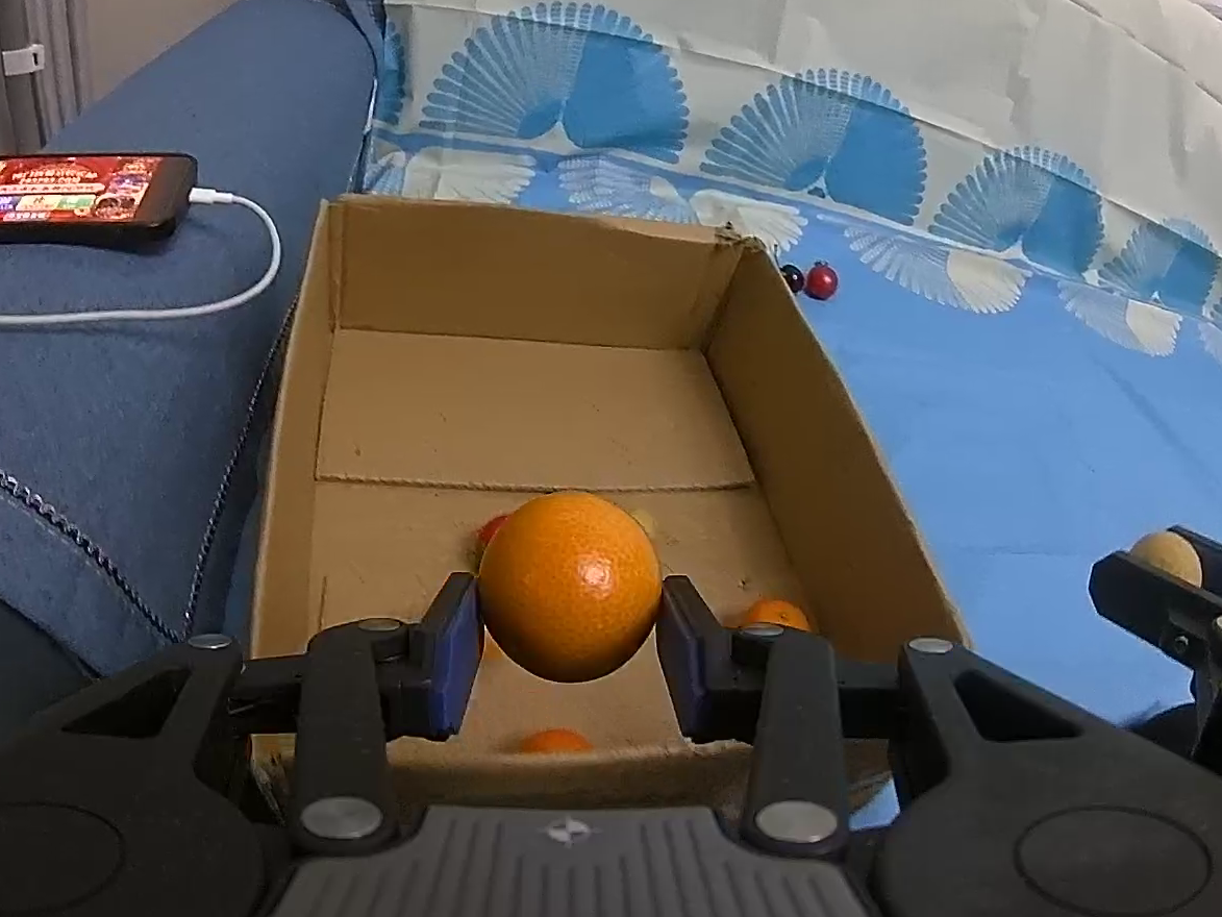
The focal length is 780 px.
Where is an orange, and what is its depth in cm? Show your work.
Pixel: (569, 576)
Endpoints: (512, 657), (629, 515)
Size in pixels = √((629 - 512)² + (657 - 515)²) = 184 px
Real size ≈ 3.4 cm
Depth = focal length × real size / size in pixels = 780 × 3.4 / 184 = 14.4 cm
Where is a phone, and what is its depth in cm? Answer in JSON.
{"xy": [123, 200], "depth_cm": 32.9}
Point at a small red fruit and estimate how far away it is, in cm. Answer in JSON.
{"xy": [823, 280], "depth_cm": 70.0}
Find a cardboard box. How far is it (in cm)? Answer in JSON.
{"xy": [476, 361], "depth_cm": 51.3}
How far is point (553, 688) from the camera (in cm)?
35.5
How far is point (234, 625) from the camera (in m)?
0.357
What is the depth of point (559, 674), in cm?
13.2
